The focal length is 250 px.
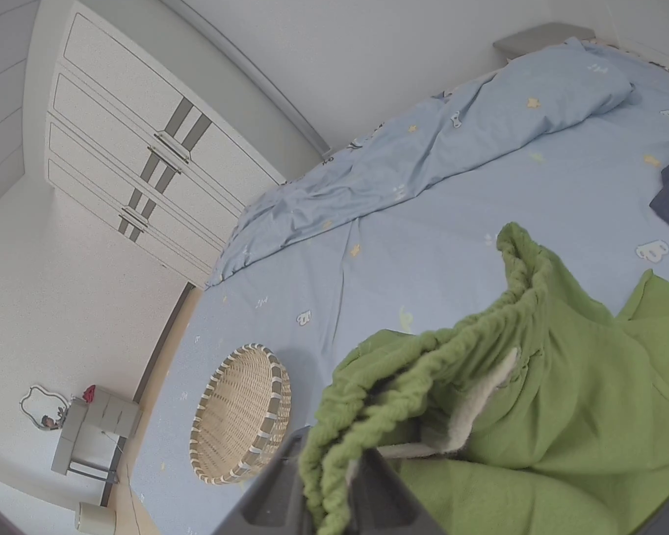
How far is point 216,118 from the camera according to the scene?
1.03 m

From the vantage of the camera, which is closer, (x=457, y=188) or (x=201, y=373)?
(x=457, y=188)

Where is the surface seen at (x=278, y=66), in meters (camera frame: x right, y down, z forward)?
(-0.298, -1.159, 1.249)

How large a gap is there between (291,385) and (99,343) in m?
2.94

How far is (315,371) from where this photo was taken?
42.7 centimetres

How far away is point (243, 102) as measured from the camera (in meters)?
1.19

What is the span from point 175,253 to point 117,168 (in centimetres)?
82.0

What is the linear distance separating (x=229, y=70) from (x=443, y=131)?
1.30 m

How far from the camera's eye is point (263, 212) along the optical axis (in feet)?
3.53

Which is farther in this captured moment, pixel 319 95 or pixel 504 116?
pixel 319 95

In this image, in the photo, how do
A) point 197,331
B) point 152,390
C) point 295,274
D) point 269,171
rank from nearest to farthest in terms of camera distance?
1. point 295,274
2. point 197,331
3. point 269,171
4. point 152,390

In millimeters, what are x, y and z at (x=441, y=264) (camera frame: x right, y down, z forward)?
(178, -8, 408)

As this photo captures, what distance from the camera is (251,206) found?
124.5 centimetres

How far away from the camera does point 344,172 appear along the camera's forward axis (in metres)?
0.79

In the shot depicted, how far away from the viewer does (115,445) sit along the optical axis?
1.86 metres

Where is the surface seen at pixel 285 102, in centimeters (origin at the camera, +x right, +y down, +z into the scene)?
(-28.5, -101.0, 140.7)

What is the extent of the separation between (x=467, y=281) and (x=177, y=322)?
3.67 m

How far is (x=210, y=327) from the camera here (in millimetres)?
867

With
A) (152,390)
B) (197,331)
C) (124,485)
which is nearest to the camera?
(197,331)

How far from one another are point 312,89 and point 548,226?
148.4cm

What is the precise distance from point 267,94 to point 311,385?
1.62m

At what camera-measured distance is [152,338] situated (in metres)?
2.68

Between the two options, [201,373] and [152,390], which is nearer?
[201,373]
